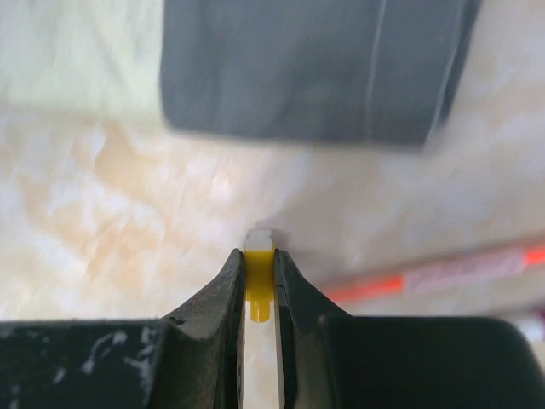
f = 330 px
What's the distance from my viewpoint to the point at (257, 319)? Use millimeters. ~150 millimeters
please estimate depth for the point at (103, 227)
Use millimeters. ~160 millimeters
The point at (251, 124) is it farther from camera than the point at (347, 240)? no
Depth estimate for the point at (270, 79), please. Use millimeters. ~110 millimeters
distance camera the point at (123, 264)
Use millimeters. ~164 millimeters
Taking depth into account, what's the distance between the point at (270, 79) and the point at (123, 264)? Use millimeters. ~115 millimeters
